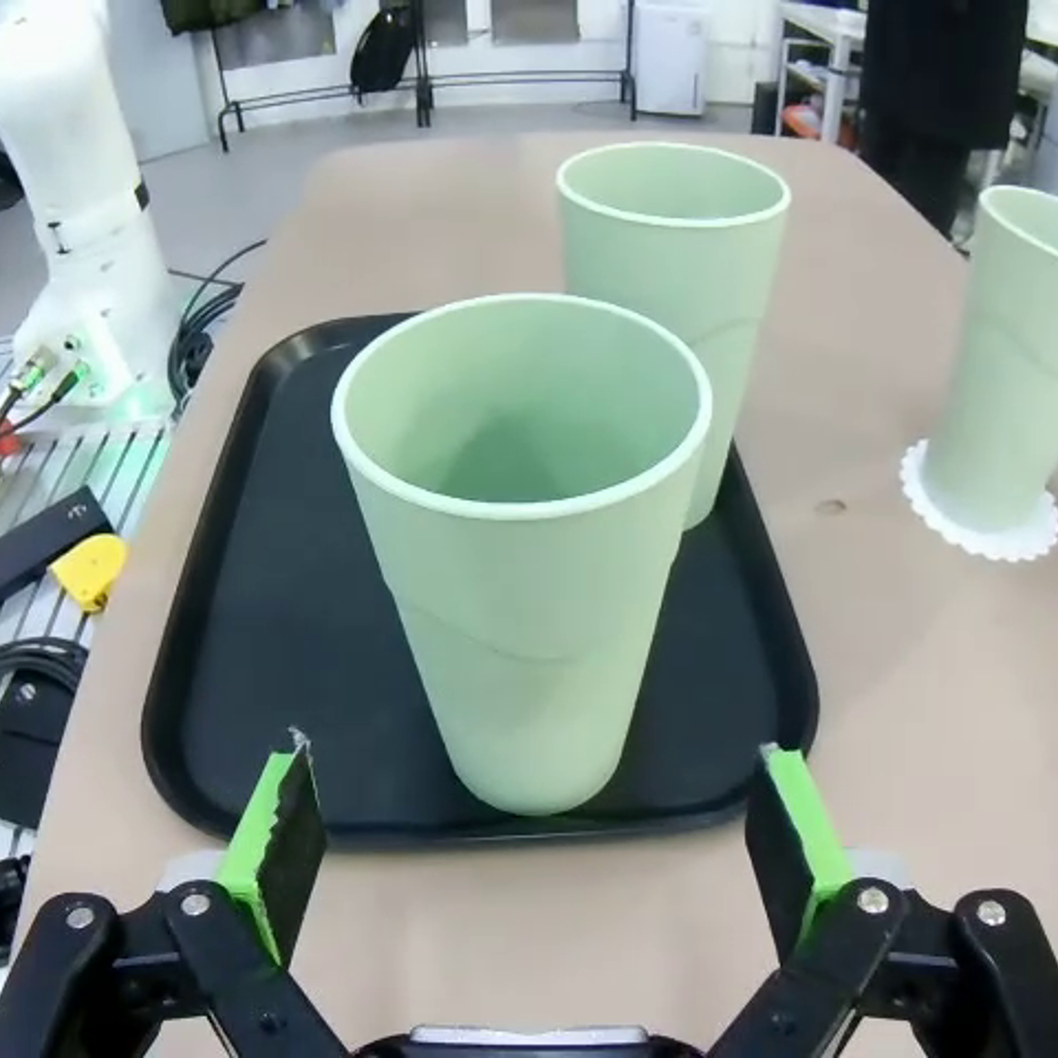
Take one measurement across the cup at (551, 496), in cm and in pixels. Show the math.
Actual size: about 13.2 cm
Edge pixels: (483, 298), (629, 723)
Size in the image = sqrt((629 - 483)^2 + (723 - 298)^2) = 449 px
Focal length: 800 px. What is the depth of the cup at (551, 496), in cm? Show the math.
Depth = focal length * actual size / size in the image = 800 * 13.2 / 449 = 23.5 cm
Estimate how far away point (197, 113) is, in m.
3.436
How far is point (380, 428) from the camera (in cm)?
19.8
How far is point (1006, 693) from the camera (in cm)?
29.4
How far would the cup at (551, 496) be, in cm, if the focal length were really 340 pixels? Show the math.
Depth = focal length * actual size / size in the image = 340 * 13.2 / 449 = 10.0 cm
